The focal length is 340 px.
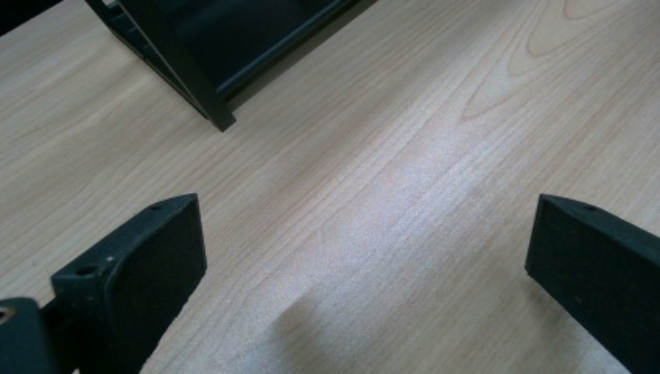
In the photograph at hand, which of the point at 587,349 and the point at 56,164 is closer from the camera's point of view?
the point at 587,349

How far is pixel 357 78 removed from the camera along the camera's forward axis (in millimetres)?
133

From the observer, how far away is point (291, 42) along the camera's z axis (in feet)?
0.46

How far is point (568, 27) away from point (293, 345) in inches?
5.41

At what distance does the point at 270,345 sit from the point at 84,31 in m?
0.28

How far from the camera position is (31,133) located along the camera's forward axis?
0.573ft

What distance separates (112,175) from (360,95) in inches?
4.09

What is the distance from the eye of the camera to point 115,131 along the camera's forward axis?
0.15 metres

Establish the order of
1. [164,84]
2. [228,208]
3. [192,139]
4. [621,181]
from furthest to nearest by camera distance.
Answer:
[164,84], [192,139], [228,208], [621,181]

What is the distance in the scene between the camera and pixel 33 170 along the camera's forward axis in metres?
0.15

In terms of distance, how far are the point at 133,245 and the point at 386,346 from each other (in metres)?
0.06

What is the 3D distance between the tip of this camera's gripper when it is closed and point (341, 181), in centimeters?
1.4

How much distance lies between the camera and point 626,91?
96 mm

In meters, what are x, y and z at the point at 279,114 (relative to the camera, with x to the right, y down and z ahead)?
(-0.020, -0.029, 0.132)

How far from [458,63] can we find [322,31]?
2.70 inches

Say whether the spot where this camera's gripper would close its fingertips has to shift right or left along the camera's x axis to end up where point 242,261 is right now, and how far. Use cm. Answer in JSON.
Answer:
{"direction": "left", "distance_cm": 3.5}

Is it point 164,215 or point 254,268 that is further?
point 254,268

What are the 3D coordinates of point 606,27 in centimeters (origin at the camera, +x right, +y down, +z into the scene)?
(9.3, -5.4, 11.3)

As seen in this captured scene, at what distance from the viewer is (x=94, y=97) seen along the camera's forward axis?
18.1 centimetres

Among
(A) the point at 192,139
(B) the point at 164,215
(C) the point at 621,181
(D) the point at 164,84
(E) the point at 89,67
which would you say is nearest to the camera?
(B) the point at 164,215

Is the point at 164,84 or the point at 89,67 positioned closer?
the point at 164,84

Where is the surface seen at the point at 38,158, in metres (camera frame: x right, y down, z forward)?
(-0.138, -0.014, 0.159)

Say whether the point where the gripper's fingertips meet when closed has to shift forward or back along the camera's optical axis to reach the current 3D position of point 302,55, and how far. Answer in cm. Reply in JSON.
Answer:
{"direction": "forward", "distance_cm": 3.9}

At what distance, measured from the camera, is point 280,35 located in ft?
0.47

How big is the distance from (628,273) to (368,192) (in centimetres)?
6.2

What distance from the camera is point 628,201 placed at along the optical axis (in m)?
0.08

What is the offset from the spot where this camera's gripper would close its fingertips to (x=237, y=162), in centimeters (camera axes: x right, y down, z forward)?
(-4.3, -1.6, 0.9)
